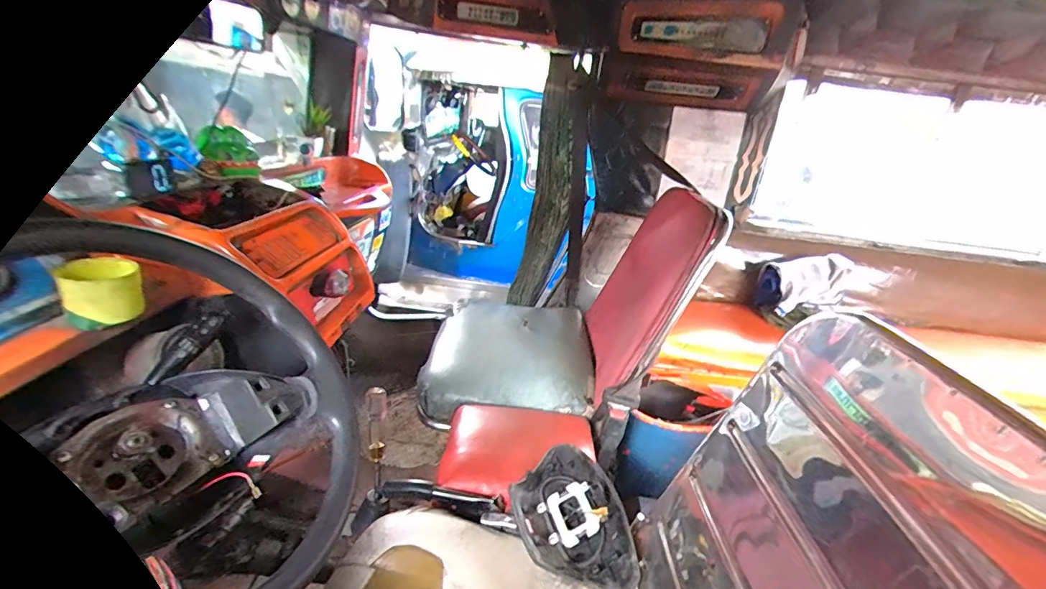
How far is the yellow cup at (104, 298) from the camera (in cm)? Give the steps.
Edge pixels: (57, 294), (144, 294)
Real size ≈ 9.1 cm
Apparent size = 144 − 57 = 87 px
Focal length ≈ 450 px
Depth = focal length × real size / apparent size = 450 × 9.1 / 87 = 47.1 cm
